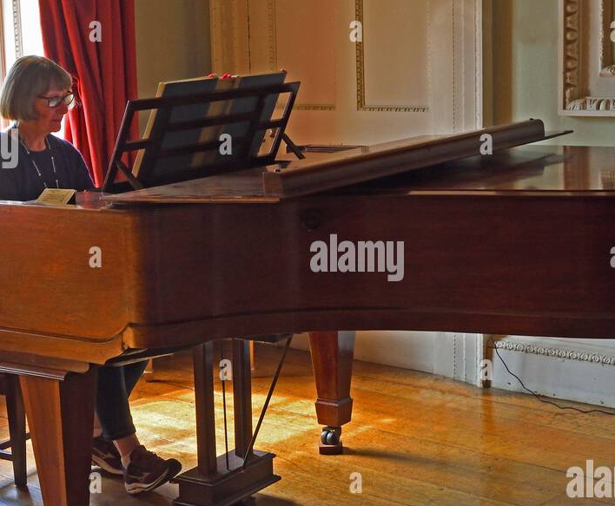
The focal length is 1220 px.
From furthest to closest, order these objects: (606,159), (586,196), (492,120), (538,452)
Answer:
(492,120)
(538,452)
(606,159)
(586,196)

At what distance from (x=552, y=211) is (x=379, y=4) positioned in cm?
248

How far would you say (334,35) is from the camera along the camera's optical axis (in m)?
4.78

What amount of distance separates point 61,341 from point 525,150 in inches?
52.8

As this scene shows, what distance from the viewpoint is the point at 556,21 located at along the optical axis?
4.15 m

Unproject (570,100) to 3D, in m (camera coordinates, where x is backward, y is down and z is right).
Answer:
(-4.13, -0.52, 0.89)

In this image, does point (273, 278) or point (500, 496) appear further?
point (500, 496)

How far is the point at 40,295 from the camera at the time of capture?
8.53 ft

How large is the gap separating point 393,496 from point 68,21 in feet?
7.26

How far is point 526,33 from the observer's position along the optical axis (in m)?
4.24

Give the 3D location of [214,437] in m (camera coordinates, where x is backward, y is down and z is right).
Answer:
(-3.08, 0.47, -0.24)

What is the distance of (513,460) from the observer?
11.7ft

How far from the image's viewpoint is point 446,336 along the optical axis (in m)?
4.50

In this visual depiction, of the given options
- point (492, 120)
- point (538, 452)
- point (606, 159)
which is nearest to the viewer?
point (606, 159)

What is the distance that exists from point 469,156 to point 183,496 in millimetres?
1155

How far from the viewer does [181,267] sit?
2.42 metres

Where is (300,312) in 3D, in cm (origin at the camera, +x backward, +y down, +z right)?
(-247, 12, -1)

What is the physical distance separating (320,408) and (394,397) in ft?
2.11

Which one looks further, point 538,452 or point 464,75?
point 464,75

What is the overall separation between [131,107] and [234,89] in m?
0.32

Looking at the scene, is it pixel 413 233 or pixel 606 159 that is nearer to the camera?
pixel 413 233

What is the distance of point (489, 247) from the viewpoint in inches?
93.4

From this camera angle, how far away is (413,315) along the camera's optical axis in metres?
2.44
